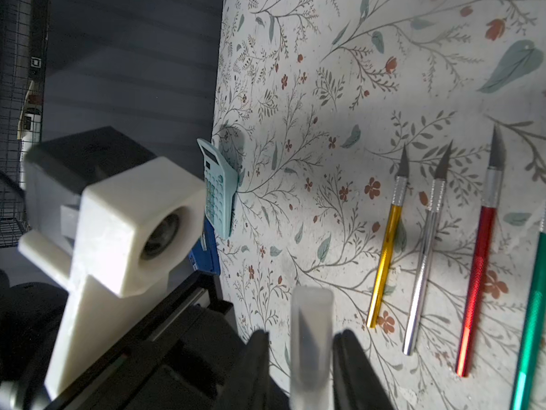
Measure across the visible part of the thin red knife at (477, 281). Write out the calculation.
Actual size ≈ 12.8 cm
Edges: (463, 376), (499, 140)
Size in the image = √((499 - 463)² + (376 - 140)²) = 239 px
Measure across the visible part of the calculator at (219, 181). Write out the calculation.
Actual size ≈ 13.7 cm
Edges: (216, 148), (226, 238)
Size in the image = √((226 - 216)² + (238 - 148)²) = 91 px
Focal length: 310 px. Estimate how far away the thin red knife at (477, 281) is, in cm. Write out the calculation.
Distance = focal length × actual size / size in the image = 310 × 12.8 / 239 = 16.6 cm
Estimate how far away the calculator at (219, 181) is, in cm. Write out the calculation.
Distance = focal length × actual size / size in the image = 310 × 13.7 / 91 = 46.7 cm
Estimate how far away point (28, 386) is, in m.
0.129
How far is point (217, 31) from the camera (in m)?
0.663
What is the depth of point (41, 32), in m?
0.406
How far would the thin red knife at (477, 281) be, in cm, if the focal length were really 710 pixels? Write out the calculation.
Distance = focal length × actual size / size in the image = 710 × 12.8 / 239 = 38.0 cm
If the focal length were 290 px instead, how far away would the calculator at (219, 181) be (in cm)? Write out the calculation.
Distance = focal length × actual size / size in the image = 290 × 13.7 / 91 = 43.7 cm
